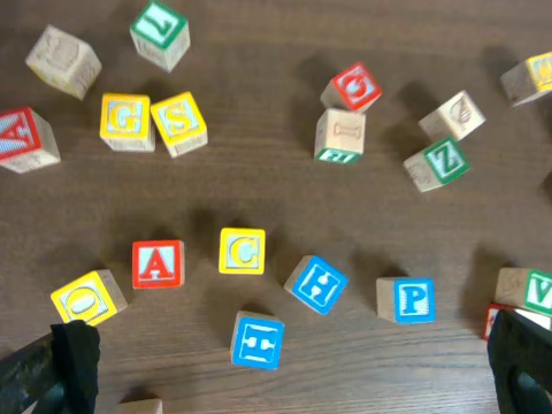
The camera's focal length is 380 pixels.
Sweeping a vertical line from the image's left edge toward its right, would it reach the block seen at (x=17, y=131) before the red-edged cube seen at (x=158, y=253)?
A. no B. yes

B.

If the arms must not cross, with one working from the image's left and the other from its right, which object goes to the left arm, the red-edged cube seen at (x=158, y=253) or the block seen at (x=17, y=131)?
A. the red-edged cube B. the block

B.

